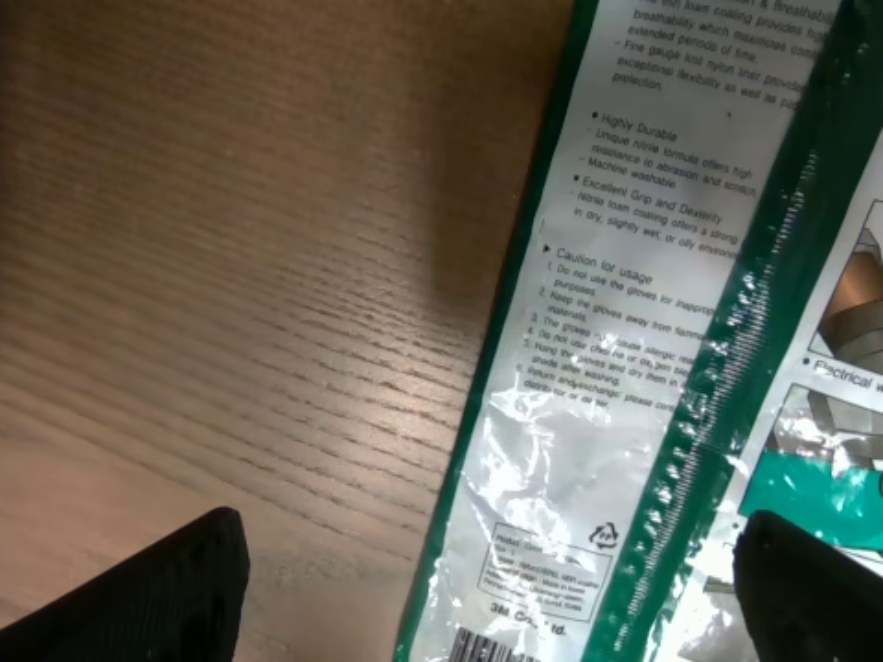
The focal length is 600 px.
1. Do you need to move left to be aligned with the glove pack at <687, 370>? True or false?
false
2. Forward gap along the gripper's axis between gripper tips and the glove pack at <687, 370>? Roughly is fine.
0.06 metres ahead.
